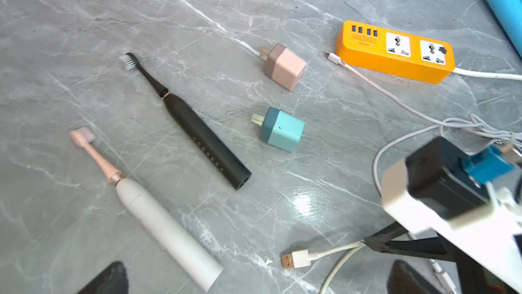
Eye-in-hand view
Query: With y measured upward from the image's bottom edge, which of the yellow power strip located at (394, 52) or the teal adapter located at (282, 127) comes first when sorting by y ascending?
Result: The teal adapter.
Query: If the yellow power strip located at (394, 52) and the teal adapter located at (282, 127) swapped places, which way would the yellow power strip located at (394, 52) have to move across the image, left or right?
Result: Left.
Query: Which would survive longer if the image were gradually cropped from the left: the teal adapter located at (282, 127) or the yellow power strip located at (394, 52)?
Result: The yellow power strip.
